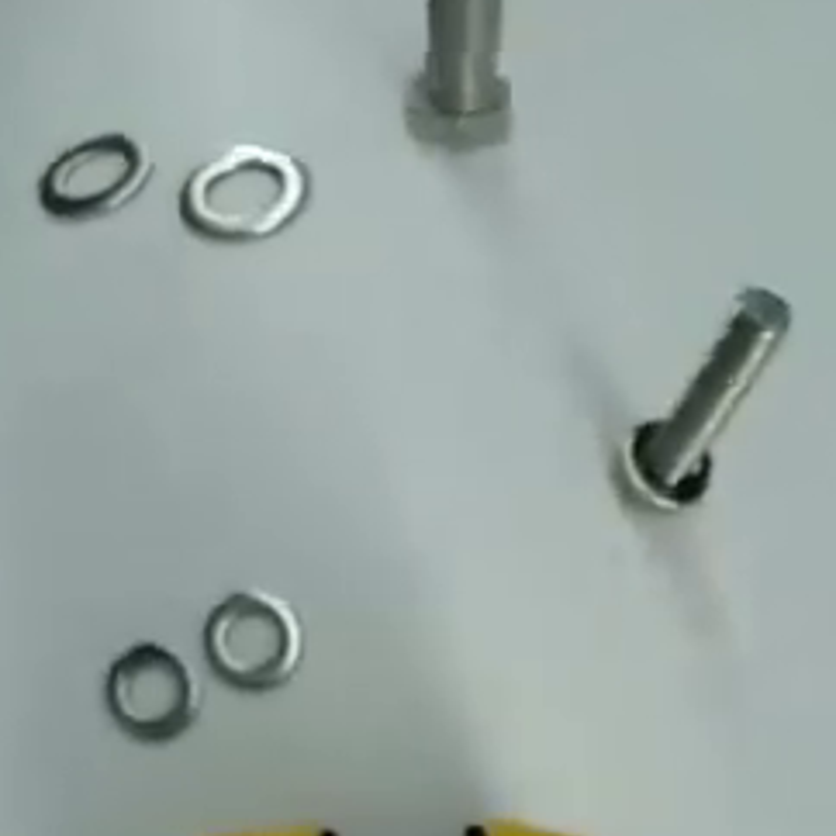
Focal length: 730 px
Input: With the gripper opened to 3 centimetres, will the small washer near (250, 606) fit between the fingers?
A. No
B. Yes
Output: B
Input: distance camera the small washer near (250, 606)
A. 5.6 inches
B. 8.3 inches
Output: A
